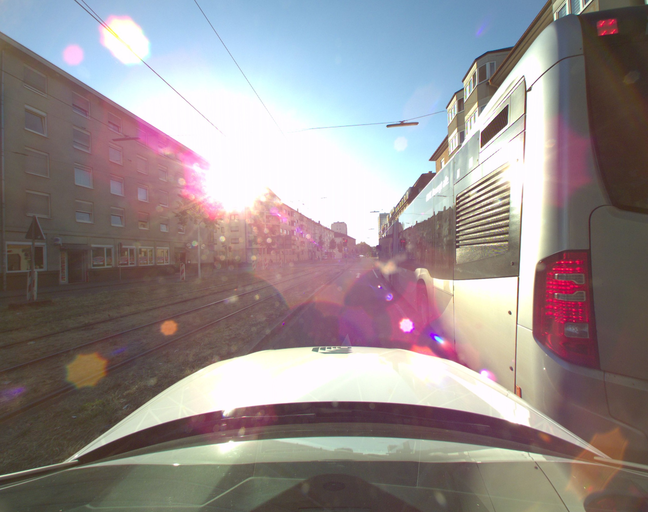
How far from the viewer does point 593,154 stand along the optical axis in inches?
58.3

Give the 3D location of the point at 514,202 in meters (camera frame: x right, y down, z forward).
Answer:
(1.38, -0.38, 1.80)

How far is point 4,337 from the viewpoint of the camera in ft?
16.0

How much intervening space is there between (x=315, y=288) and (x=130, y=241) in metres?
21.5

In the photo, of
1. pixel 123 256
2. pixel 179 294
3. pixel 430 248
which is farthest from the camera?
pixel 123 256

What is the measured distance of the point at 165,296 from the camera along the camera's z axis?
10.1 metres

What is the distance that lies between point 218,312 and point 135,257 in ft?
72.0

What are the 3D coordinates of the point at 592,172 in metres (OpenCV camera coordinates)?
(1.59, -0.49, 1.46)

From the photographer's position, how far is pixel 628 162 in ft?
4.68

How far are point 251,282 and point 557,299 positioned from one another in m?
14.8

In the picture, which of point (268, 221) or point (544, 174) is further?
point (268, 221)

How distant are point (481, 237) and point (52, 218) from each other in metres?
24.9

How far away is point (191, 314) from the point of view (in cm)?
655

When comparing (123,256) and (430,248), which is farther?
(123,256)

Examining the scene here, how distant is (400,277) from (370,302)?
126 centimetres

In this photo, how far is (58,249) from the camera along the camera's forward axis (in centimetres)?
1687

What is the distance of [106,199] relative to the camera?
20130 mm

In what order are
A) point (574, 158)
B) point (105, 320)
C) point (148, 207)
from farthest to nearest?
point (148, 207) → point (105, 320) → point (574, 158)

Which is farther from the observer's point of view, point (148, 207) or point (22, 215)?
point (148, 207)

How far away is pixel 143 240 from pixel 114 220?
3.16 meters

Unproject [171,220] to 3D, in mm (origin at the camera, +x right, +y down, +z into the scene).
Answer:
(-17468, -3737, 27051)

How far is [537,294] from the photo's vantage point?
1.60 m

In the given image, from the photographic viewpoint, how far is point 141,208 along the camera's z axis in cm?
2330
